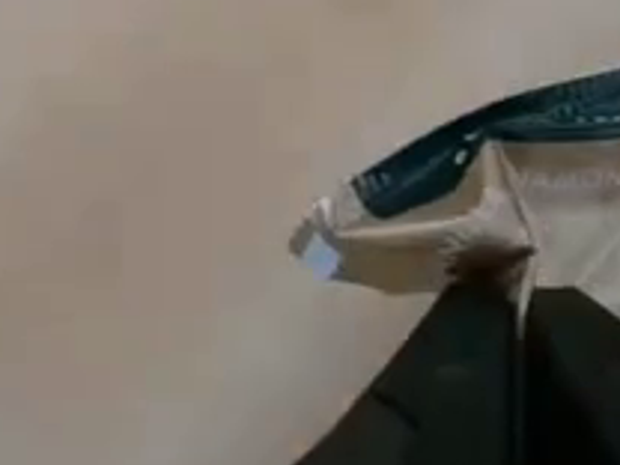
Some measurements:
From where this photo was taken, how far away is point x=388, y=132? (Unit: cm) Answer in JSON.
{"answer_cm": 15.7}
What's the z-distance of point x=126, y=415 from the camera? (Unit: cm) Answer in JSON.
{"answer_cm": 14.9}
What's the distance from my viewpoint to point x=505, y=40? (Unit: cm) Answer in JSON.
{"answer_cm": 15.9}
